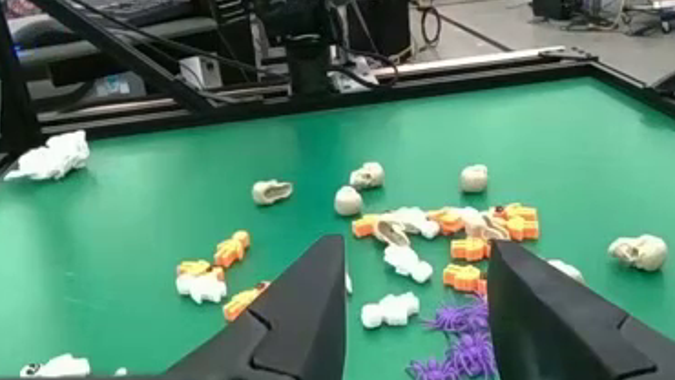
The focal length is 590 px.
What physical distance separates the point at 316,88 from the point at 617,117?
0.33 metres

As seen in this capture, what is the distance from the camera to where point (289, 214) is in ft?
1.48

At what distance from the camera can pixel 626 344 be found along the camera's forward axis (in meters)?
0.07

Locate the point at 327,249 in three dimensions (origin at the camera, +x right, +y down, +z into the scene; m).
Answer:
(-0.002, 0.010, 0.101)

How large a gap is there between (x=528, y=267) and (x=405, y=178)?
0.41 meters

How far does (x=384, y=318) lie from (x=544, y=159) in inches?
9.98

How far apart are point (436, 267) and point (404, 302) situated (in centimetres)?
4.7

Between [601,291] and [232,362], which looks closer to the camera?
[232,362]

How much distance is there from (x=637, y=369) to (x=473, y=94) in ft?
2.11

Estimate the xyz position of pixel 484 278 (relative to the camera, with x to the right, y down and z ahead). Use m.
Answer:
(0.092, 0.055, 0.368)

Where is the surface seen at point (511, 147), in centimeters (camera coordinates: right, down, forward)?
(15.8, -3.9, 53.1)

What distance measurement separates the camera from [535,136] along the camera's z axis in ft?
1.82

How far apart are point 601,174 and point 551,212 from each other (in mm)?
80

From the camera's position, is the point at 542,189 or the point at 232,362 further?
the point at 542,189

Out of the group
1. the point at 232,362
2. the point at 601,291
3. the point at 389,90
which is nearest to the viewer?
the point at 232,362

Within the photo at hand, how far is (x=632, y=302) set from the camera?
0.32 metres

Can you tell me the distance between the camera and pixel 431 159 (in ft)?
1.71

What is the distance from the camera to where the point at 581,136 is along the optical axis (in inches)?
21.41

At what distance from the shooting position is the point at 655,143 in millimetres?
514

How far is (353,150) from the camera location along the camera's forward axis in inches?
21.99

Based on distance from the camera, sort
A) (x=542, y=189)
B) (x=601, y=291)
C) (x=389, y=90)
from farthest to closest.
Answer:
(x=389, y=90) → (x=542, y=189) → (x=601, y=291)

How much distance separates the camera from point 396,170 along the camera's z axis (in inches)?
19.90
